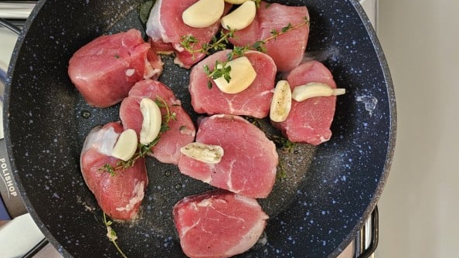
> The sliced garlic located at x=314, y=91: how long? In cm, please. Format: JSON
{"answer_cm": 3.6}
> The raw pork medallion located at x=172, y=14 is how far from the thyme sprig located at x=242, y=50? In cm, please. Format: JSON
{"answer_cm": 5.6}
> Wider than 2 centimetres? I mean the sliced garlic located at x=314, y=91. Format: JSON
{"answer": false}
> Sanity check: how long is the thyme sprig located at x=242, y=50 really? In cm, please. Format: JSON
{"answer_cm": 8.1}
